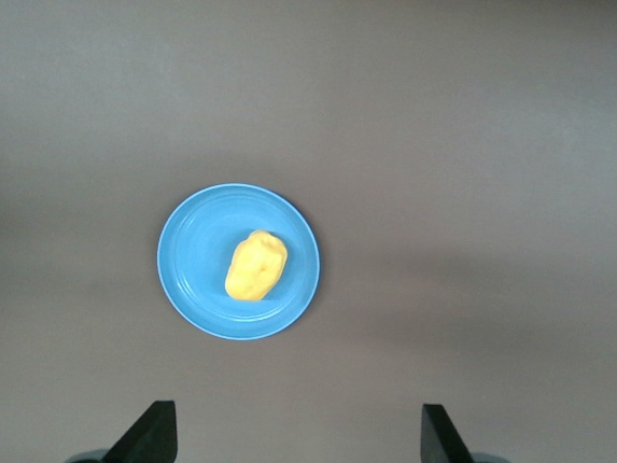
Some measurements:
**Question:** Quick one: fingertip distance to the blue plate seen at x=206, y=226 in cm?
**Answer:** 39.3 cm

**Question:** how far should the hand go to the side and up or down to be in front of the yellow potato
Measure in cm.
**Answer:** 6.7 cm to the left, then 2.4 cm up

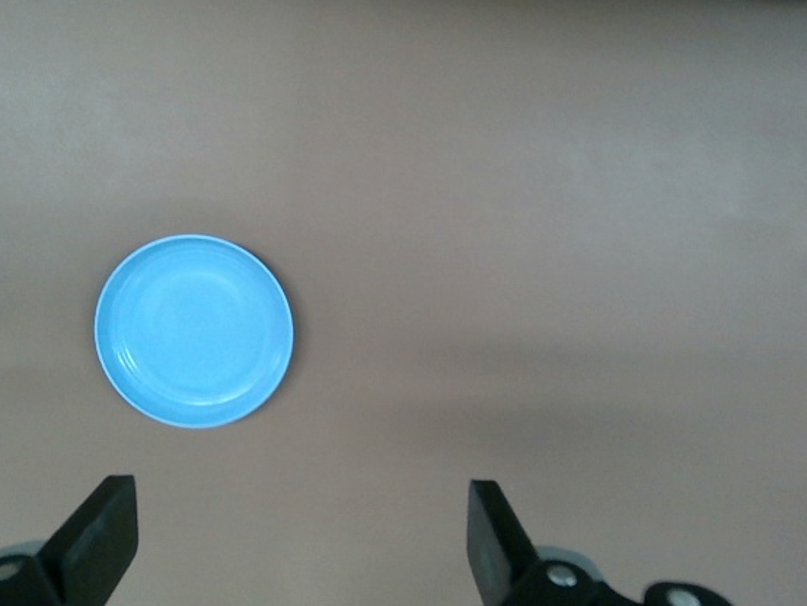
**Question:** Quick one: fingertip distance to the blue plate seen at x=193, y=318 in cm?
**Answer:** 44.2 cm

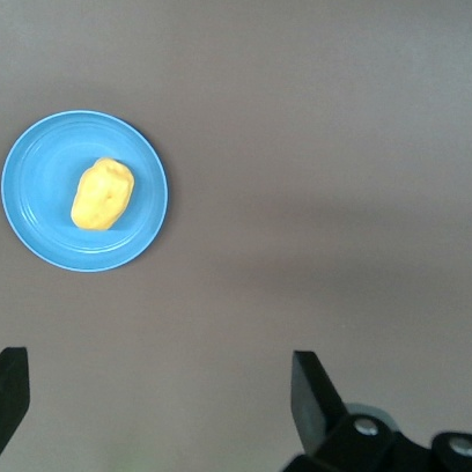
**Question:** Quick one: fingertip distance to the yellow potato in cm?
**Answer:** 35.9 cm

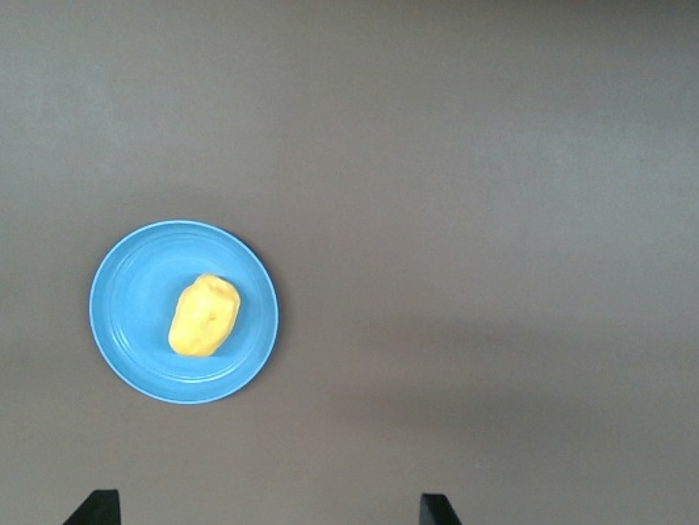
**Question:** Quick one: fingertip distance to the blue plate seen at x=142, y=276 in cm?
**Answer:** 42.7 cm

